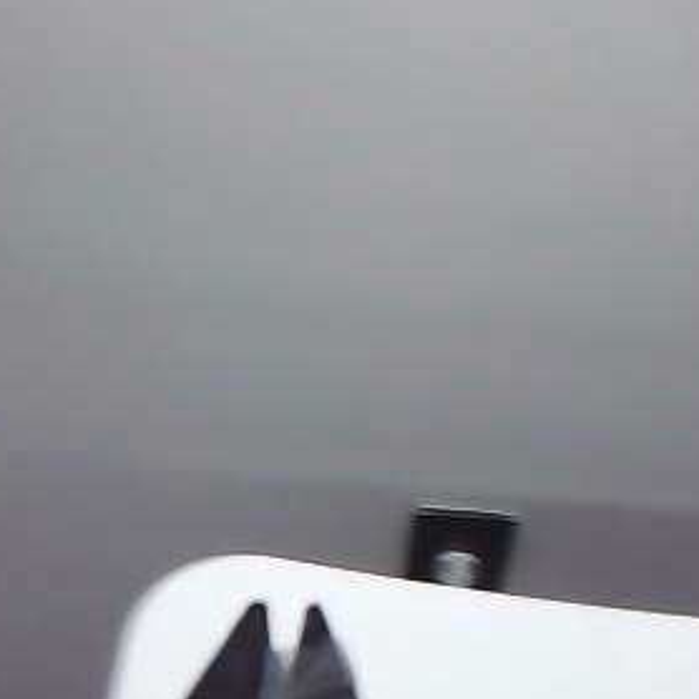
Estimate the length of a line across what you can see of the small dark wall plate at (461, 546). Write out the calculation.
Real size ≈ 8.6 cm
Edges: (411, 542), (511, 552)
Apparent size = √((511 − 411)² + (552 − 542)²) = 100 px
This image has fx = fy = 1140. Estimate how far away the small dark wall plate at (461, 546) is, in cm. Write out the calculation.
Depth = focal length × real size / apparent size = 1140 × 8.6 / 100 = 98.0 cm
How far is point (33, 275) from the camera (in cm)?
84.6
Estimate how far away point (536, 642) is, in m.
0.500
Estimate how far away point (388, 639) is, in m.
0.493
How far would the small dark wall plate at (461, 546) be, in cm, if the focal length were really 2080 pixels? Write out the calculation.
Depth = focal length × real size / apparent size = 2080 × 8.6 / 100 = 178.9 cm
